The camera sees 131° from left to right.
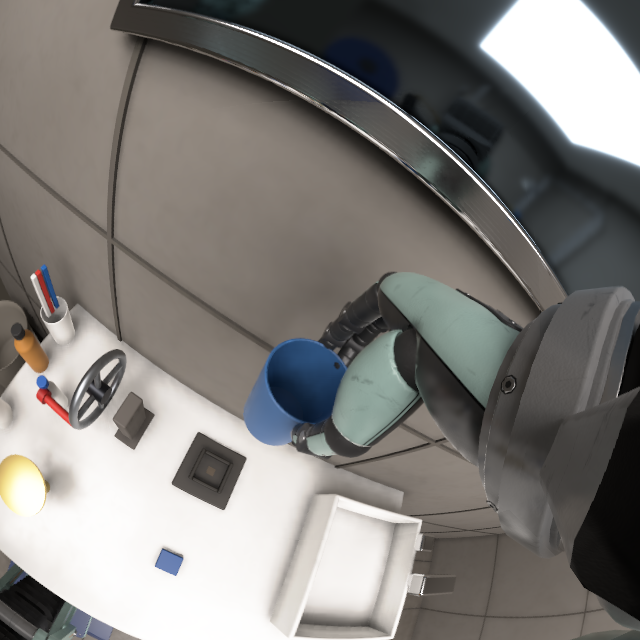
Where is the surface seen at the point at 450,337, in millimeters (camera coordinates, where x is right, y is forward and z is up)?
(35, 70, -5)

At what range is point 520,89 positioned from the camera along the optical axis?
0.096 meters

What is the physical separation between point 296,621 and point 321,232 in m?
0.633

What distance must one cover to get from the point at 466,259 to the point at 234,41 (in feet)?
0.779

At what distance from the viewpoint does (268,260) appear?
26.5 centimetres

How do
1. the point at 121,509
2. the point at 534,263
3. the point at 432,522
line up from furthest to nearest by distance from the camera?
the point at 432,522
the point at 121,509
the point at 534,263

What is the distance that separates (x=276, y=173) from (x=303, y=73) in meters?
0.088

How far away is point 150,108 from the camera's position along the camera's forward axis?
0.569 feet

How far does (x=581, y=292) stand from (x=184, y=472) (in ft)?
1.987

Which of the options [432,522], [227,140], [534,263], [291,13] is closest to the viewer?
[291,13]

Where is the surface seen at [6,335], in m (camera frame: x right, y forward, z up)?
(-1.657, 0.805, -0.082)

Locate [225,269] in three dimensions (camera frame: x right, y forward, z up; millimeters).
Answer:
(-102, 288, 55)

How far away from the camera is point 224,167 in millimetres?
207

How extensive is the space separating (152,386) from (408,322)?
1.933 ft

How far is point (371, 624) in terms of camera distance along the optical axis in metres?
0.388

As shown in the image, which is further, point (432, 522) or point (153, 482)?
point (432, 522)

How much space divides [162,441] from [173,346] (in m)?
0.207

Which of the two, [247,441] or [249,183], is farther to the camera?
[247,441]

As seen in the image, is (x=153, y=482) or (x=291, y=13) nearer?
(x=291, y=13)

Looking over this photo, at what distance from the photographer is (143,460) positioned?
1.394ft

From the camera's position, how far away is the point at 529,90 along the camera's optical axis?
0.309 feet

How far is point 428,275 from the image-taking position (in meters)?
0.227

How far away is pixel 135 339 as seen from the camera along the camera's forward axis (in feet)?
1.603
